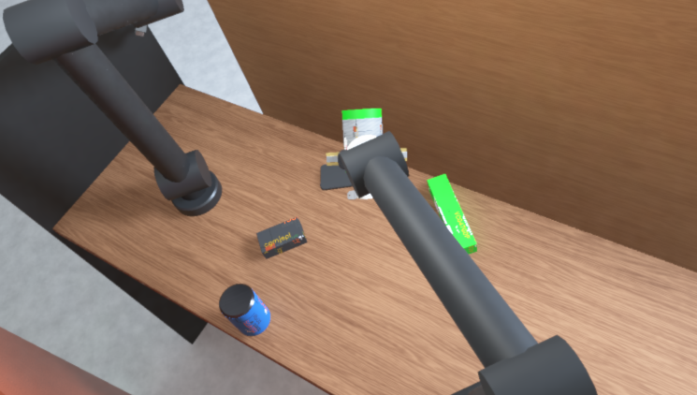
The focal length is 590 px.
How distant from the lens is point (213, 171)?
1.50m

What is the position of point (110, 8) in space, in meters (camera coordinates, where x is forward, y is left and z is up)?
(1.035, 0.417, 0.331)

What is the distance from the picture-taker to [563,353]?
457 mm

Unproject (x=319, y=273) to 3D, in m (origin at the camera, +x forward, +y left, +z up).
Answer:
(1.275, 0.063, -0.166)

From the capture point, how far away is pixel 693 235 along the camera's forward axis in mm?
1393

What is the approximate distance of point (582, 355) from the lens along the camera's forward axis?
107.3cm

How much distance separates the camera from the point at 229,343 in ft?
7.16

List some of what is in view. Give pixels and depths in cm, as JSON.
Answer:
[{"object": "can", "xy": [244, 309], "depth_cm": 114.1}, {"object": "box", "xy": [451, 212], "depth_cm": 125.1}]

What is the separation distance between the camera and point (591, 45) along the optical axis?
1113 millimetres

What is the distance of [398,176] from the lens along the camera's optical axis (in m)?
0.70

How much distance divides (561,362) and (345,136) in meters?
0.59

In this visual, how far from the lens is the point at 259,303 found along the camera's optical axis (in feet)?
3.88

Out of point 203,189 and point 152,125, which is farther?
point 203,189

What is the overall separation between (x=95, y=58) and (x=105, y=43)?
50.0cm

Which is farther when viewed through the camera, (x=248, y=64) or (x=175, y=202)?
(x=248, y=64)

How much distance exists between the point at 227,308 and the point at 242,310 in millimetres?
32

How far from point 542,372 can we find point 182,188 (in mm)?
1060

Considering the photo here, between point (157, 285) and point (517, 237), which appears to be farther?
point (157, 285)
